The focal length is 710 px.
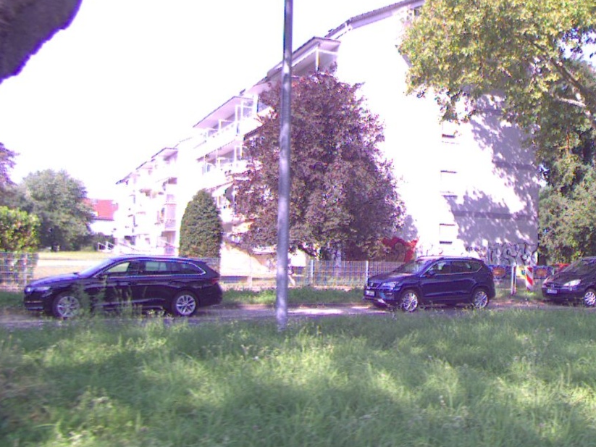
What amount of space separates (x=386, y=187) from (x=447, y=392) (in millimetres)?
31549

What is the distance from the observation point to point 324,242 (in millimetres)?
30319

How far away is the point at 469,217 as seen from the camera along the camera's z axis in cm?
3837

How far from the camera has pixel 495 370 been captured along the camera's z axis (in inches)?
267

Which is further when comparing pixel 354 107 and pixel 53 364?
pixel 354 107

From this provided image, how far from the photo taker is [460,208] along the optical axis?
125 ft

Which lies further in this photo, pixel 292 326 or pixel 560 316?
pixel 560 316

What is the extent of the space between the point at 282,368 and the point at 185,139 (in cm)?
7336

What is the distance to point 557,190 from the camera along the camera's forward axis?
2292 inches

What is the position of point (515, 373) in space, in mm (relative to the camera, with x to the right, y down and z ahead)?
(2071, 1377, 6543)

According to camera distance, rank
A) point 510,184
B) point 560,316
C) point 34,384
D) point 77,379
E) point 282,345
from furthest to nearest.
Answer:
point 510,184, point 560,316, point 282,345, point 77,379, point 34,384

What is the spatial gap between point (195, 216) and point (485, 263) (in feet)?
43.9

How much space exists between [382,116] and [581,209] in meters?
25.3

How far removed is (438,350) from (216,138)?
159ft

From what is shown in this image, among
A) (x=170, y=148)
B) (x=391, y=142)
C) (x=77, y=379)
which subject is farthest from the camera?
(x=170, y=148)

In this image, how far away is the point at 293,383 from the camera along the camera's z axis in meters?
5.77

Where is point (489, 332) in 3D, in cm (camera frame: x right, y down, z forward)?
(247, 134, 893)

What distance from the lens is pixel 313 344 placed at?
8.28m

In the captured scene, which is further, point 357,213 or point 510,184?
point 510,184

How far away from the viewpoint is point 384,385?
5.52m

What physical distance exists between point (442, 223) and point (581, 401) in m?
32.7

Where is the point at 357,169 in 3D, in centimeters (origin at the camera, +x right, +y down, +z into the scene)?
(250, -213, 2954)

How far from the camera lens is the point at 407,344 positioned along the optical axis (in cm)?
832
